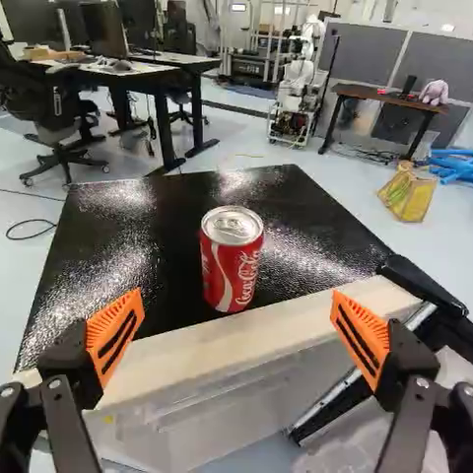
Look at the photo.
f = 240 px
Question: How wide does the hand have to open to take the red can? I need it in cm. No need to be exact. Number only.
Answer: 5

Question: How far is the red can from where the picture was taken? I need it in cm. No need to be exact. Number only.
Answer: 21

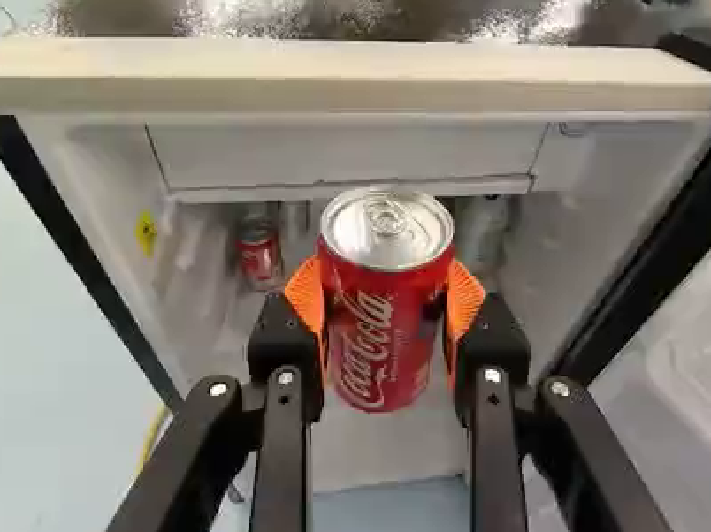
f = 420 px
Question: How wide does the hand have to open to take the red drink can? I need it in cm. No need to be exact. Number only.
Answer: 3

Question: How far is the open fridge from where the picture was taken? I need it in cm. No need to be exact. Number only.
Answer: 23

